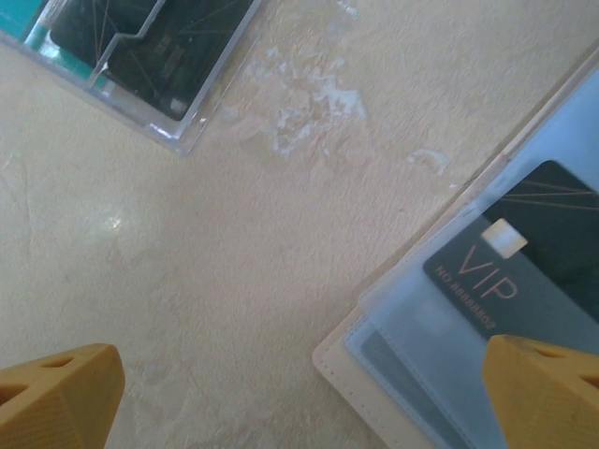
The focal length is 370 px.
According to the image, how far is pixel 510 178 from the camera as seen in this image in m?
0.128

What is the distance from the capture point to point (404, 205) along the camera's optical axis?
0.139 m

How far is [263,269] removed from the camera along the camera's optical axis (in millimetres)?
149

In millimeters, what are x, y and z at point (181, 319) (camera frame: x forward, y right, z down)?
(155, -49, 42)

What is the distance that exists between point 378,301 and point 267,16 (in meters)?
0.137

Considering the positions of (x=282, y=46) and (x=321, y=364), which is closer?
(x=321, y=364)

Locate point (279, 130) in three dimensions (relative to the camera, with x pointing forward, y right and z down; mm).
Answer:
(158, -7, -40)

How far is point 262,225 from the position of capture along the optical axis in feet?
0.500

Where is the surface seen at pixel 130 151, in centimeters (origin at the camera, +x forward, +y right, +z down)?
(17.7, -8.1, -3.5)

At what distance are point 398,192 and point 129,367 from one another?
0.136 metres

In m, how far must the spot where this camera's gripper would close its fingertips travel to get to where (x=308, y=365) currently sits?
0.049

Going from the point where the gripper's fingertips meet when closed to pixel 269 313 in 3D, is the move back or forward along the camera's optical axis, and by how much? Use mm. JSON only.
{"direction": "forward", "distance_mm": 52}

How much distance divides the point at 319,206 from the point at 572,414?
101 millimetres

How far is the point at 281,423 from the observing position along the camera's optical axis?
13.7 cm

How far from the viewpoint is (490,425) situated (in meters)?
0.117

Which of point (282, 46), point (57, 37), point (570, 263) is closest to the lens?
point (570, 263)

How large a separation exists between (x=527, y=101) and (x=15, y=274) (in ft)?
0.801

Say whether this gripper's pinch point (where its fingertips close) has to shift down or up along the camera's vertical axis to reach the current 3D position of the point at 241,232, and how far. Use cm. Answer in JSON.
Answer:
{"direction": "up", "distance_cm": 3.0}

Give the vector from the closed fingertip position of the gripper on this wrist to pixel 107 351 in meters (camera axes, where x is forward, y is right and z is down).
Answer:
(-0.005, -0.047, -0.002)

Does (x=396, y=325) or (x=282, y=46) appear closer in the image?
(x=396, y=325)

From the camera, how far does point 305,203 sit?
14.9cm

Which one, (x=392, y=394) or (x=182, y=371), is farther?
(x=182, y=371)

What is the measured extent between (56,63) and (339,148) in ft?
0.373

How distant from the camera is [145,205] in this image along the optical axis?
0.556 feet

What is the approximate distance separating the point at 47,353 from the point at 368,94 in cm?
18.7

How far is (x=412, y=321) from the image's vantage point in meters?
0.128

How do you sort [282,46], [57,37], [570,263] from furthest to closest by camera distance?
[282,46] → [57,37] → [570,263]
